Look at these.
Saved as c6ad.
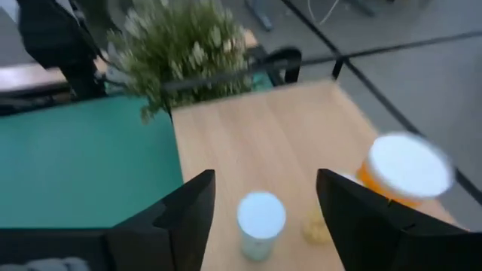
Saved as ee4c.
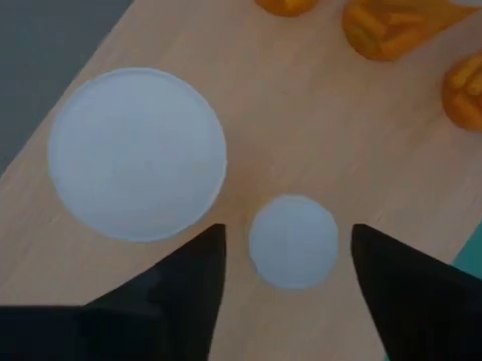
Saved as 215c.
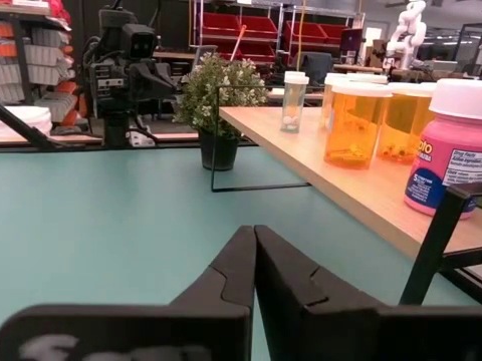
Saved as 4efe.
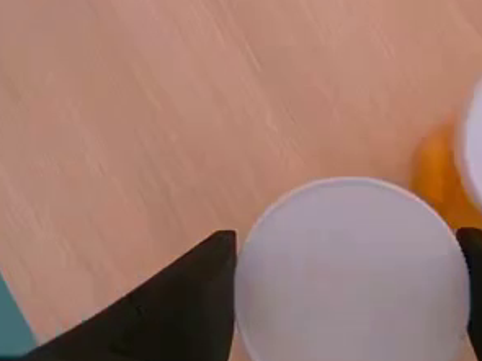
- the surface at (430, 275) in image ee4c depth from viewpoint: 6.6 centimeters.
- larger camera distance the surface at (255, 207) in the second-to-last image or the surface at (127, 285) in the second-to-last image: The surface at (255, 207) in the second-to-last image.
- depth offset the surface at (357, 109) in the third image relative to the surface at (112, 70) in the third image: -26.5 centimeters.
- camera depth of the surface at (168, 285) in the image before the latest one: 33.3 centimeters.
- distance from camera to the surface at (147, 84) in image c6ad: 29.5 centimeters.
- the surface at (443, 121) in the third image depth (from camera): 18.5 centimeters.
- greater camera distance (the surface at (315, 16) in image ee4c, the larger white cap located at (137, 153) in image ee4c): The surface at (315, 16) in image ee4c.
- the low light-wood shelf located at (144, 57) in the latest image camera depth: 16.5 centimeters.
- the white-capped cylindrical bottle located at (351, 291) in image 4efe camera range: 9.5 centimeters.
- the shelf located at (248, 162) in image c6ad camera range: 22.1 centimeters.
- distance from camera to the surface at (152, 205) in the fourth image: 16.3 centimeters.
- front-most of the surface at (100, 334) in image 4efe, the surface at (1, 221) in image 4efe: The surface at (100, 334) in image 4efe.
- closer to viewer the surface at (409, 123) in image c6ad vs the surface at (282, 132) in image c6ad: The surface at (282, 132) in image c6ad.
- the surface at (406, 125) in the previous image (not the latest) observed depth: 28.1 centimeters.
